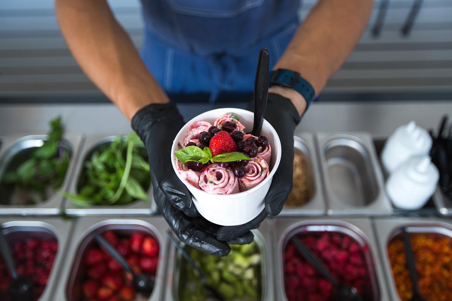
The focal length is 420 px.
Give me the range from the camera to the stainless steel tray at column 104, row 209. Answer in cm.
69.2cm.
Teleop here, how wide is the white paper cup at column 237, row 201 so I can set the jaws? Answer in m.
0.118m.
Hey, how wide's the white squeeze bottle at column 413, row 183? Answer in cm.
6.6cm.
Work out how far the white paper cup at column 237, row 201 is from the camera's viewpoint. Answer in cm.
40.2cm.
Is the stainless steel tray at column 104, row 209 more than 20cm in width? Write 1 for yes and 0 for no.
0
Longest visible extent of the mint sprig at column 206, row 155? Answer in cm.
7.0cm.
